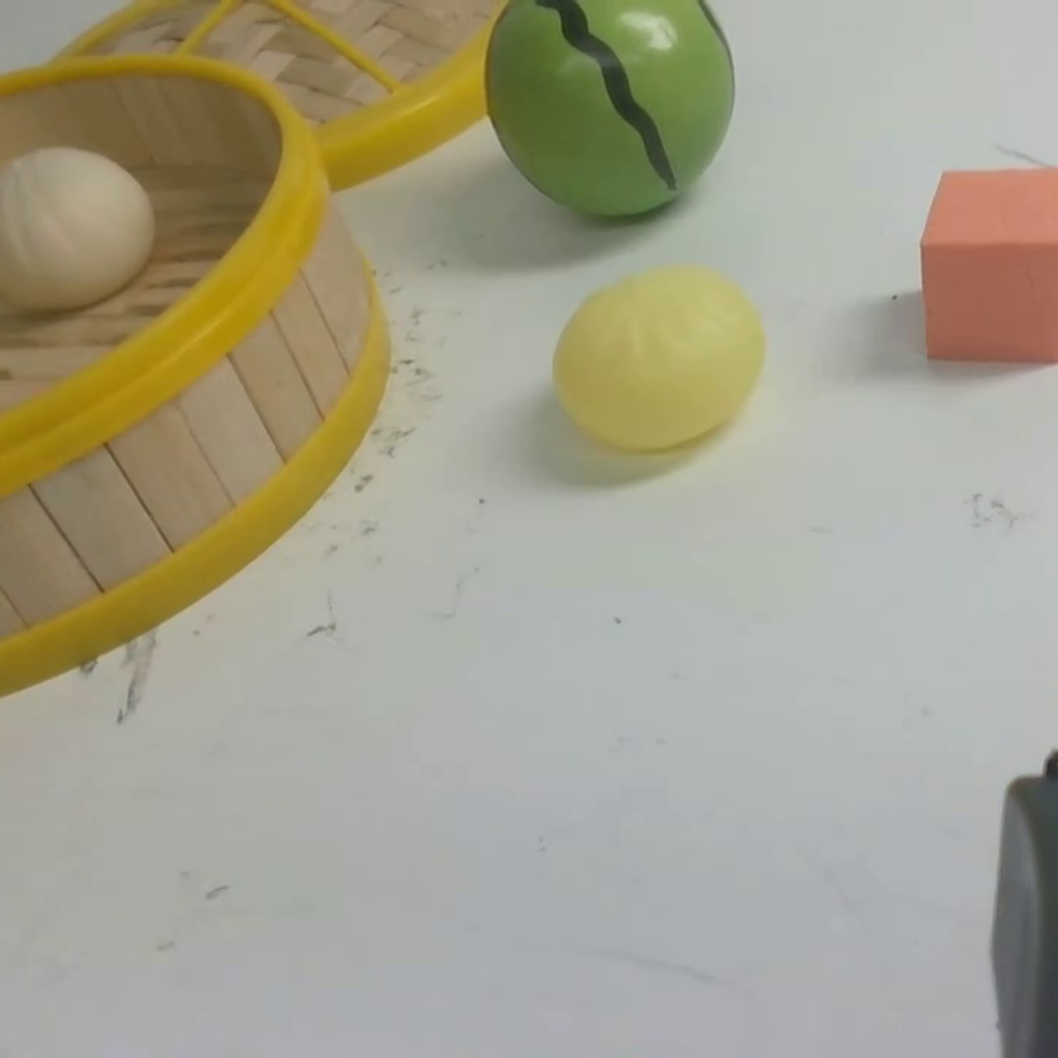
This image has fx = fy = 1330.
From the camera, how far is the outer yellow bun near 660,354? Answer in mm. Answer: 309 mm, roughly.
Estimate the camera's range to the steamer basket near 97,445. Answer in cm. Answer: That's 29.8 cm.
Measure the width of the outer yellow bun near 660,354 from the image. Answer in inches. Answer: 2.0 in
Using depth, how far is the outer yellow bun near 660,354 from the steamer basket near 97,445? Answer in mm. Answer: I'd say 128 mm.
